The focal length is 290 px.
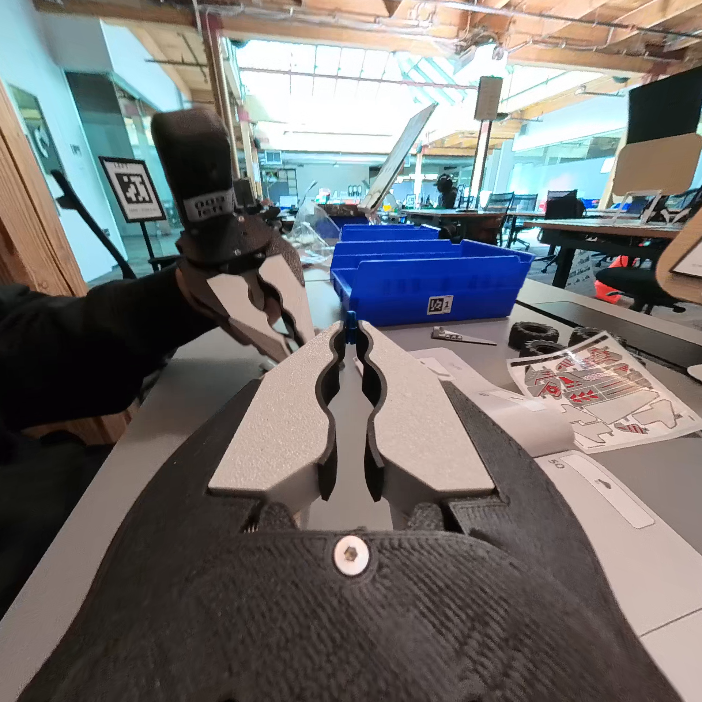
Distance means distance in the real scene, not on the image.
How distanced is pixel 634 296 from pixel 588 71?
5.435m

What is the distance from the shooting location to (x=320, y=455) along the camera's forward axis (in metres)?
0.071

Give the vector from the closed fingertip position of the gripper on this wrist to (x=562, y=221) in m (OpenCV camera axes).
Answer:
(1.423, -0.858, 1.829)

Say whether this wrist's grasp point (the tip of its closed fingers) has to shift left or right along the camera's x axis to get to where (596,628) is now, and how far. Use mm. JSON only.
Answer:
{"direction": "right", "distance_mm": 37}

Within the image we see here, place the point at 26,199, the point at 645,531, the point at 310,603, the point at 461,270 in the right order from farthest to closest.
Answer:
the point at 26,199, the point at 461,270, the point at 645,531, the point at 310,603

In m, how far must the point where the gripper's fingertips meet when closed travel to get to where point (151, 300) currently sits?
0.232

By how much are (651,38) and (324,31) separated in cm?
519.1

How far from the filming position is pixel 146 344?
29.3 centimetres

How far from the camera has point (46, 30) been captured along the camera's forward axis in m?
3.378

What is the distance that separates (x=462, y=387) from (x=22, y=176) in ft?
2.889

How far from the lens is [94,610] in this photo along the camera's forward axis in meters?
0.047

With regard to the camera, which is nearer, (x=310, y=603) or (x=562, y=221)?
(x=310, y=603)

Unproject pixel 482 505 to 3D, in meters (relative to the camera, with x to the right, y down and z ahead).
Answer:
(0.027, 0.032, 0.061)

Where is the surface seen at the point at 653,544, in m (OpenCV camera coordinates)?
(0.170, 0.108, 0.165)

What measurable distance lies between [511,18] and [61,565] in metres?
6.425

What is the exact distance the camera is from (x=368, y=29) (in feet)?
12.625

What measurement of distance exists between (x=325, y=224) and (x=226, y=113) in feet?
15.975

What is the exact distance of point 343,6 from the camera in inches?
147.64

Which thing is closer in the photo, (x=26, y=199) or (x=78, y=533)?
(x=78, y=533)

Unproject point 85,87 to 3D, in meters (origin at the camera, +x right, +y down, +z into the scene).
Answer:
(-3.402, -3.383, 3.777)

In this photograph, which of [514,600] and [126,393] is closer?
[514,600]

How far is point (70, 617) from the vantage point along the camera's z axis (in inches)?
5.45

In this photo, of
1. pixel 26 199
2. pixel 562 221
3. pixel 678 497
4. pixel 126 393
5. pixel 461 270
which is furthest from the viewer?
pixel 562 221

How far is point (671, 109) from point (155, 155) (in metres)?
5.905

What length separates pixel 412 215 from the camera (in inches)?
149.18

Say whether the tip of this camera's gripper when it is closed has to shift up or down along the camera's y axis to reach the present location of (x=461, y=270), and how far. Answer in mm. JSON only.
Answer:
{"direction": "up", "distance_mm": 104}

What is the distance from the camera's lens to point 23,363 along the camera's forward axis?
271mm
